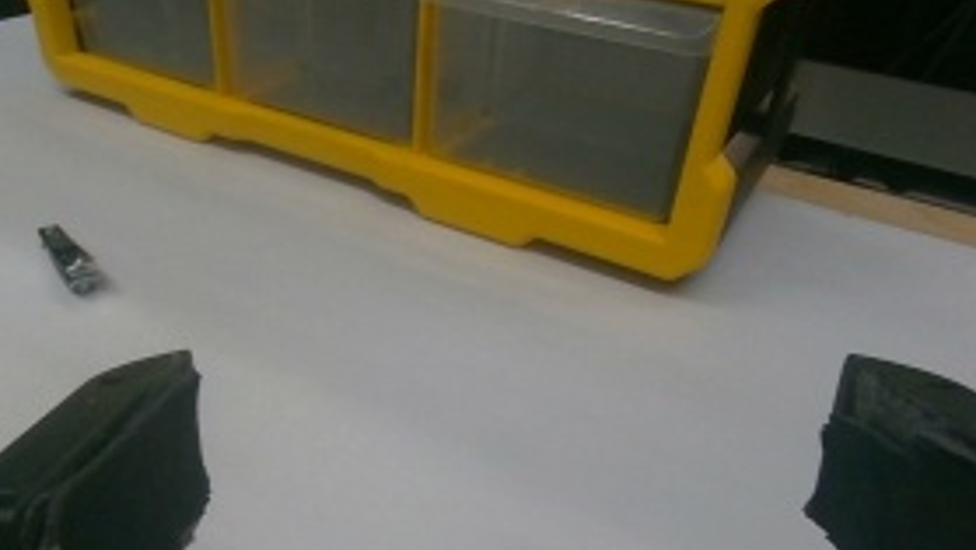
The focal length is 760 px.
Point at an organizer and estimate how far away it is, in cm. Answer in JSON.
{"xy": [540, 78], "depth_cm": 29.7}
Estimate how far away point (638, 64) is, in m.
0.273
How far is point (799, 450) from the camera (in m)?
0.236
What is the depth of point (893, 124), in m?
1.463
